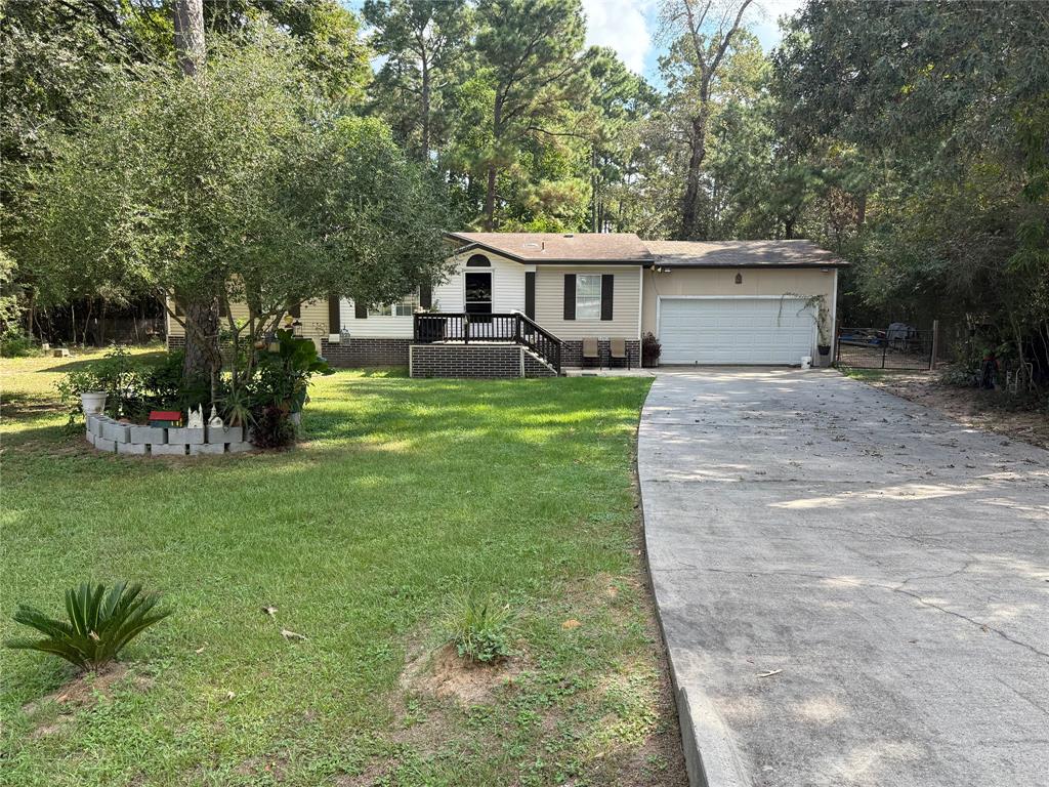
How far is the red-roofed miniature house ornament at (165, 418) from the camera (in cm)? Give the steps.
Endpoints: (148, 418), (182, 419)
Physical span ~ 36.3 cm
Apparent span = sqrt((182 - 148)**2 + (419 - 418)**2) = 34 px
Focal length ~ 700 px
Distance from the camera = focal length * physical span / apparent span = 700 * 36.3 / 34 = 747.4 cm
